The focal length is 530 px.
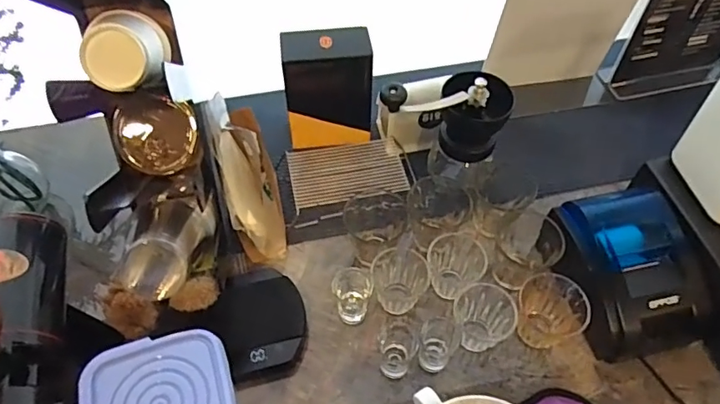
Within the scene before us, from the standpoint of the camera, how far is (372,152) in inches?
30.31

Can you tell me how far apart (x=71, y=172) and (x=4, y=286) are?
381 millimetres

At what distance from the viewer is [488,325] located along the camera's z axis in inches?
24.37

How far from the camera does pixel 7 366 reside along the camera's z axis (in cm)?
39.7

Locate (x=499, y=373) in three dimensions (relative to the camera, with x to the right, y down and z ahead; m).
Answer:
(0.159, 0.196, 0.605)

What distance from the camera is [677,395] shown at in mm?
591

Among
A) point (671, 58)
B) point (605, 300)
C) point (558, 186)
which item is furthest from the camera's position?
point (671, 58)

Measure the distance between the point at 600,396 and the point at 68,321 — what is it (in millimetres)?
549

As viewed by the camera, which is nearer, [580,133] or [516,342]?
[516,342]

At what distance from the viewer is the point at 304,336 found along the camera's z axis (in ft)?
2.019

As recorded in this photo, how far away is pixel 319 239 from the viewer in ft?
2.334

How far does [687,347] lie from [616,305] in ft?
0.437

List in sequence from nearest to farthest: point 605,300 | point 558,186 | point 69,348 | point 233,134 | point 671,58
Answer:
point 69,348 → point 605,300 → point 233,134 → point 558,186 → point 671,58

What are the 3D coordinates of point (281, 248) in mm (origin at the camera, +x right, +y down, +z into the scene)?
(-101, 60, 680)

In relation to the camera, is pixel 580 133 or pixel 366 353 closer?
pixel 366 353

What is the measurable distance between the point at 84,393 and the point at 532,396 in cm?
44.6

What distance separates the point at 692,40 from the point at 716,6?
56 millimetres

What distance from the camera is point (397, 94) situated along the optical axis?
1.930ft

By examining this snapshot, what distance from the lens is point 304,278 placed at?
0.669 meters

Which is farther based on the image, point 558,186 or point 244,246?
point 558,186

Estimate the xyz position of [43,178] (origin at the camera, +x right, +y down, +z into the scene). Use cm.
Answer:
(-43.0, -3.2, 71.9)

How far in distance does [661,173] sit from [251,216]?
0.506 m

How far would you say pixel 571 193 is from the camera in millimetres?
733
